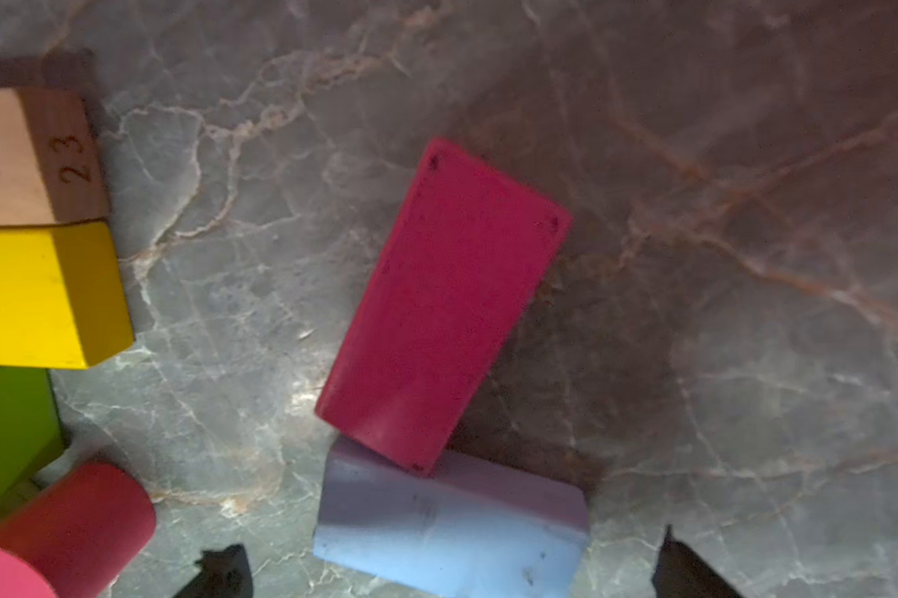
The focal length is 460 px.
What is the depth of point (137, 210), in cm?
10.6
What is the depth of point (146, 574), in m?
0.141
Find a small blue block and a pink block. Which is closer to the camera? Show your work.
Small blue block: at (477, 533), depth ≈ 10.3 cm
Pink block: at (477, 236), depth ≈ 8.2 cm
Depths: 8.2 < 10.3
Answer: pink block
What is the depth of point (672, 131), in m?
0.087
